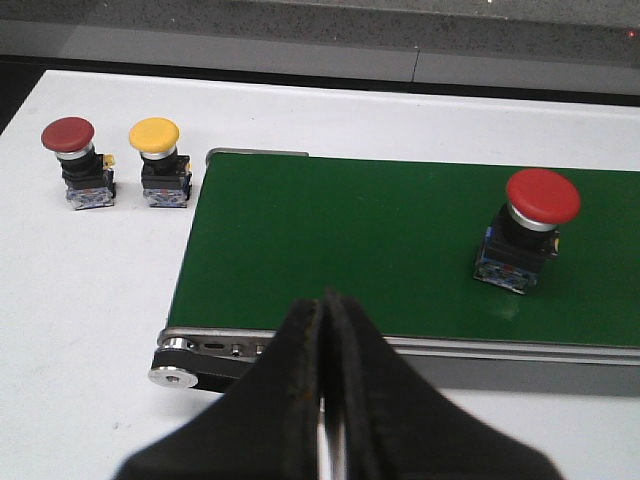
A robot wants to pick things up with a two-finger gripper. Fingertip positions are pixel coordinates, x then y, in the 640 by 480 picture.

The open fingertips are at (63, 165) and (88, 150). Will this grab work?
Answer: No

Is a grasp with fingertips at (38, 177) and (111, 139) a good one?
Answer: Yes

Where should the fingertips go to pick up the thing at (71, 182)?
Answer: [[43, 160], [116, 161]]

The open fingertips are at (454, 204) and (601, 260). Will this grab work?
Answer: Yes

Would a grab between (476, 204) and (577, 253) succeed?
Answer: Yes

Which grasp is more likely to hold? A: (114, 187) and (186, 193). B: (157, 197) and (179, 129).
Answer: B

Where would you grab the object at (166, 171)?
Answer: [[127, 158], [196, 163]]

